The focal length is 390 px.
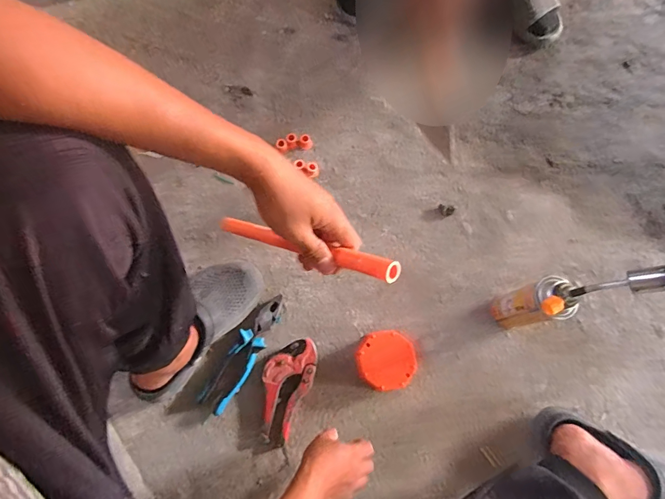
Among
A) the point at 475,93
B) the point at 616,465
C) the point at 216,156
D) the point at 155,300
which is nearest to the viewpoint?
the point at 216,156

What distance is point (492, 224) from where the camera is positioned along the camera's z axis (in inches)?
31.88

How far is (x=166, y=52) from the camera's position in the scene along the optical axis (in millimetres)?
905

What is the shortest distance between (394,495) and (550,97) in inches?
34.95

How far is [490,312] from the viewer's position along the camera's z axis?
760 mm

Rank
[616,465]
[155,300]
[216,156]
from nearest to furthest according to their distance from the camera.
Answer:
[216,156], [155,300], [616,465]

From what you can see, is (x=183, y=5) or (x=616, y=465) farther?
(x=183, y=5)

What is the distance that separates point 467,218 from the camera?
2.664 ft

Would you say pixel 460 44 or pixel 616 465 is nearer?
pixel 616 465

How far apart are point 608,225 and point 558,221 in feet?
0.34

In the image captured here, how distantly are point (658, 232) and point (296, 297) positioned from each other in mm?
751

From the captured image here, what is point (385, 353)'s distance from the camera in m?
0.69

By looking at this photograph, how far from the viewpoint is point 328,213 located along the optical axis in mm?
391

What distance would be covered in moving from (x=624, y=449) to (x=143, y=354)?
0.76 metres

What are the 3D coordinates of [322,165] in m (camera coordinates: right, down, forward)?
(-0.022, -0.181, 0.845)

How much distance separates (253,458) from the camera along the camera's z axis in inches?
26.99

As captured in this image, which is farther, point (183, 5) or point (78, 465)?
point (183, 5)

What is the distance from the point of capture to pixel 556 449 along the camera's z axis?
2.070 feet

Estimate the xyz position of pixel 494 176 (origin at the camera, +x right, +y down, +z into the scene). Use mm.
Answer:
(347, -156, 845)

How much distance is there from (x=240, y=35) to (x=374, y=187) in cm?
50.4

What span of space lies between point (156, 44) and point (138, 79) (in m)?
0.76

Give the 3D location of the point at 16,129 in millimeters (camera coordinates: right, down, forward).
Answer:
(-212, -80, 263)

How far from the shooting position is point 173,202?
0.83 m
